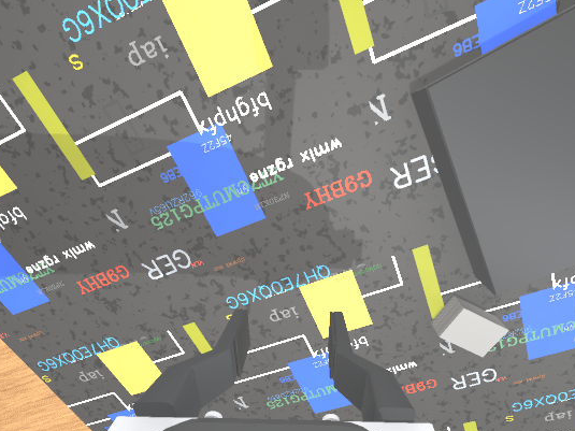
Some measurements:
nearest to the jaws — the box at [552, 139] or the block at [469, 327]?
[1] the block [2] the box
1
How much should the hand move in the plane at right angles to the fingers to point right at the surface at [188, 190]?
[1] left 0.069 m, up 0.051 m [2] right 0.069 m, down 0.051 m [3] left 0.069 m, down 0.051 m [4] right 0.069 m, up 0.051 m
1
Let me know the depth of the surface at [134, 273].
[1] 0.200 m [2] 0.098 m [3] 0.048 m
1
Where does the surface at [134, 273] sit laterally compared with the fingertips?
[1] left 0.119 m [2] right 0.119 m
1
